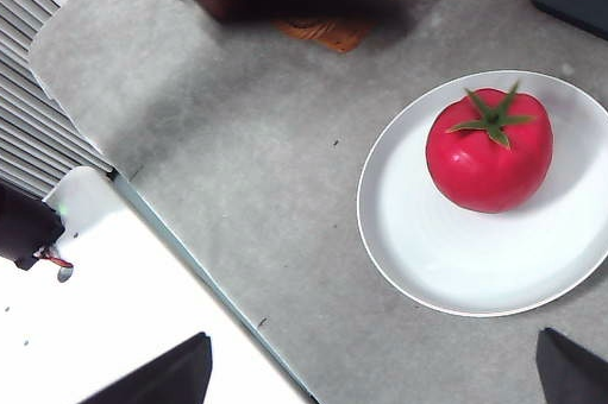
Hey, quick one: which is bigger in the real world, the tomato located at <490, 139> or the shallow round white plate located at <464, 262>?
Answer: The shallow round white plate
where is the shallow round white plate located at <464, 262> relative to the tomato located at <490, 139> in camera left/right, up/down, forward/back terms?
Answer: Left: 0.7 cm, then down: 7.7 cm, then forward: 4.8 cm
